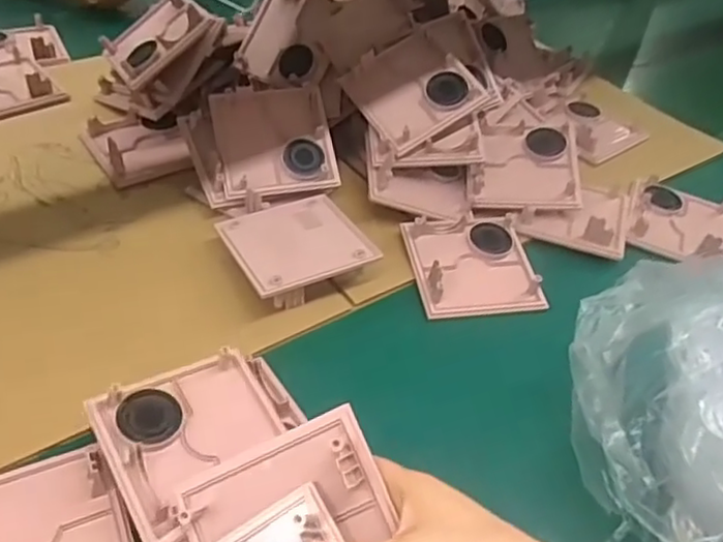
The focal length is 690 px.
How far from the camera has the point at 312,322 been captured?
1.827 ft

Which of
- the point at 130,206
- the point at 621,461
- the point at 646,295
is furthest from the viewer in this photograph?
the point at 130,206

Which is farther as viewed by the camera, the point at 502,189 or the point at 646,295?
the point at 502,189

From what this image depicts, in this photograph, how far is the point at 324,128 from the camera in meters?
0.656

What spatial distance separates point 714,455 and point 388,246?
31.1 cm

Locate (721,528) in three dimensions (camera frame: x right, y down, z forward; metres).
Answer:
(0.217, 0.155, 0.419)

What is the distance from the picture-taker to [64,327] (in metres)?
0.531

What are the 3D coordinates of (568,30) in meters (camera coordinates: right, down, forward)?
(0.416, -0.484, 1.380)

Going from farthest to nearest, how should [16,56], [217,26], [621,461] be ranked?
[16,56], [217,26], [621,461]

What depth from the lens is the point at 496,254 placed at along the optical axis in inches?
24.79

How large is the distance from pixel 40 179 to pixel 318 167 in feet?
0.872

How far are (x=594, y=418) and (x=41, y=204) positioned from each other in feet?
1.649

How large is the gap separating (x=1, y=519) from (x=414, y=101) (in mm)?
476

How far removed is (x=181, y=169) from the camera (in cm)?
66.7

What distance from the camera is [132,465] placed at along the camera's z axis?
406mm

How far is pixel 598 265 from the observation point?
658 millimetres

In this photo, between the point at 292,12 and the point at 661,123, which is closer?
the point at 292,12

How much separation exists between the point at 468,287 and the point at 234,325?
0.660 feet

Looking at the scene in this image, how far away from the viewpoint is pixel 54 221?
61.1 cm

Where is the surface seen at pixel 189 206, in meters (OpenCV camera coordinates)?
(-0.161, -0.061, 0.642)

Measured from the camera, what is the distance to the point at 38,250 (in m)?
0.585

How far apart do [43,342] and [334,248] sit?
234mm
